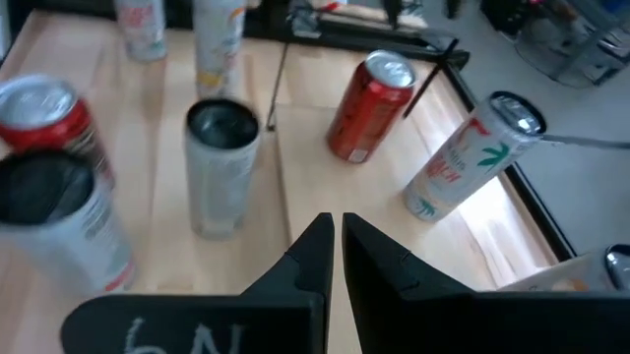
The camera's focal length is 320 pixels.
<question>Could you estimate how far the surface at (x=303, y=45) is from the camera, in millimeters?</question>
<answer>It's roughly 597 mm from the lens.</answer>
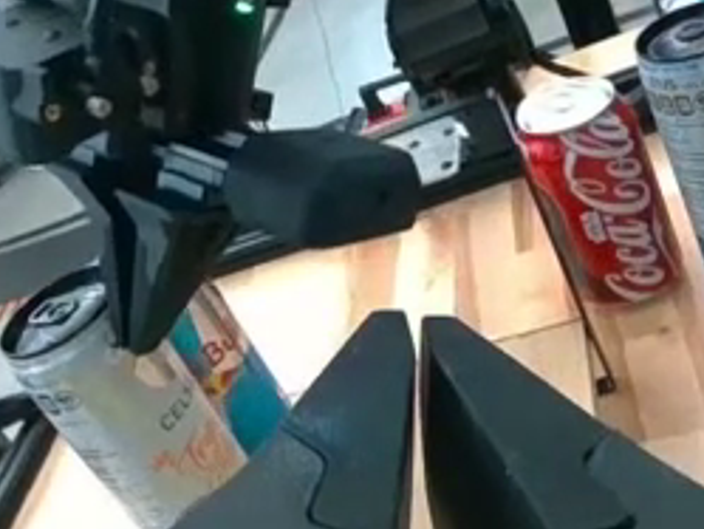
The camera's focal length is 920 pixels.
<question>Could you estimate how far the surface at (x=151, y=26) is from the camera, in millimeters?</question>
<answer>It's roughly 279 mm from the lens.</answer>
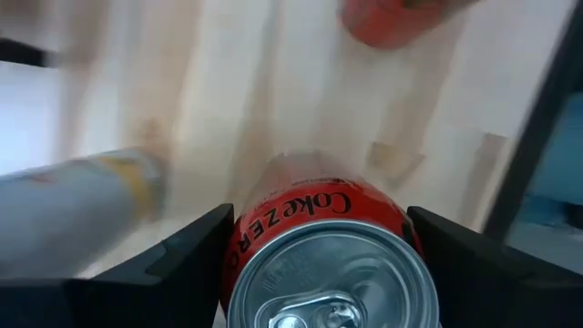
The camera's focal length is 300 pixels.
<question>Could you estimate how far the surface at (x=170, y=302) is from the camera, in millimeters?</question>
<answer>It's roughly 61 mm from the lens.</answer>
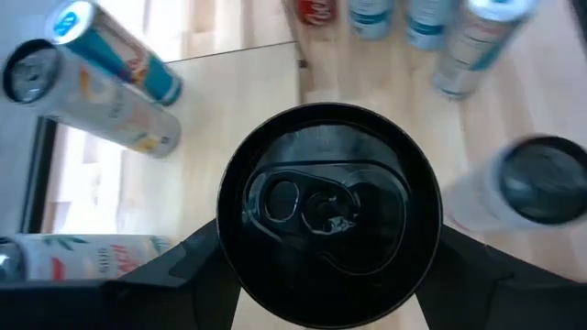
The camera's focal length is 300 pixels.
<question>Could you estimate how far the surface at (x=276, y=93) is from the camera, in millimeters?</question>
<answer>It's roughly 349 mm from the lens.</answer>
